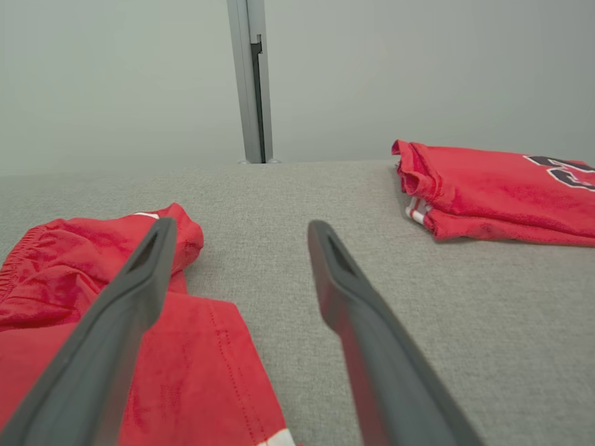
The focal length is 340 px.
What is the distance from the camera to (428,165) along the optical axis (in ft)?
1.108

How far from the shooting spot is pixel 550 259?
11.16 inches

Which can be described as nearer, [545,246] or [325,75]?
[545,246]

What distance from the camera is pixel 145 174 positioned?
44.0cm

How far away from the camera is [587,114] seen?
0.678 m

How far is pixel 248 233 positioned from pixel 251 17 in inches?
19.39

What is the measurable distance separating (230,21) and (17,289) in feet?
1.908

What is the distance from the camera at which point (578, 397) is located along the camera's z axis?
7.61 inches

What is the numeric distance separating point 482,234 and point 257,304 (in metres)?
0.195

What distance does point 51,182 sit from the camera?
1.417ft

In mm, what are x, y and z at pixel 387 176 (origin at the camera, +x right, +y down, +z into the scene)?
(103, -55, 407)

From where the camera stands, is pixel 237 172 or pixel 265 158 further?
pixel 265 158

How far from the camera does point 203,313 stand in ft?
0.632

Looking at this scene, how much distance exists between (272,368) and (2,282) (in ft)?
0.716

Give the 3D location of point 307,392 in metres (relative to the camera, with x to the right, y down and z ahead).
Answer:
(0.005, 0.095, 0.192)

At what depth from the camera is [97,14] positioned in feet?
1.918

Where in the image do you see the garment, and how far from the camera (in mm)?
(24, 356), 170 mm

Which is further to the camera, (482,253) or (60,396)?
(482,253)
